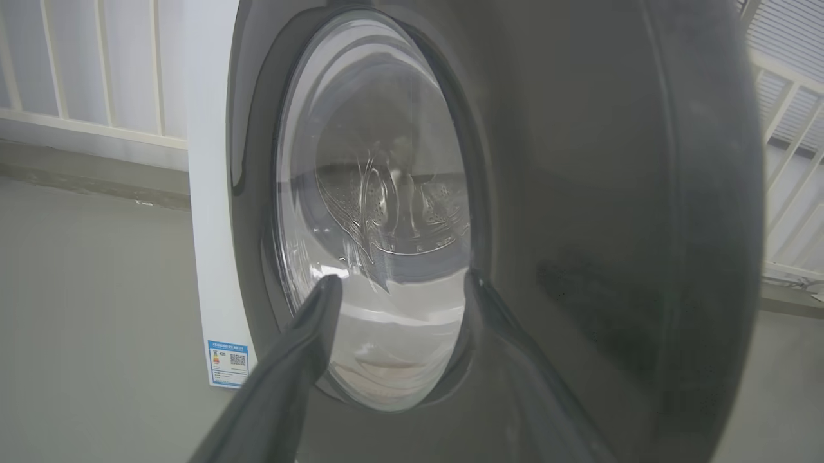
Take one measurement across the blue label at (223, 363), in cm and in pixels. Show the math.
True size ≈ 7.5 cm
Endpoints: (208, 365), (248, 362)
Size in pixels = √((248 - 208)² + (365 - 362)²) = 40 px
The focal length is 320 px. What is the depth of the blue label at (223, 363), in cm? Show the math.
Depth = focal length · true size / size in pixels = 320 · 7.5 / 40 = 60.0 cm
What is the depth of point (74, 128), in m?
1.17
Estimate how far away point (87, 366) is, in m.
0.58
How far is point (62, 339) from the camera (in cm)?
61.8
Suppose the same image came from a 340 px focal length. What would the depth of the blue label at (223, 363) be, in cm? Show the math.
Depth = focal length · true size / size in pixels = 340 · 7.5 / 40 = 63.8 cm
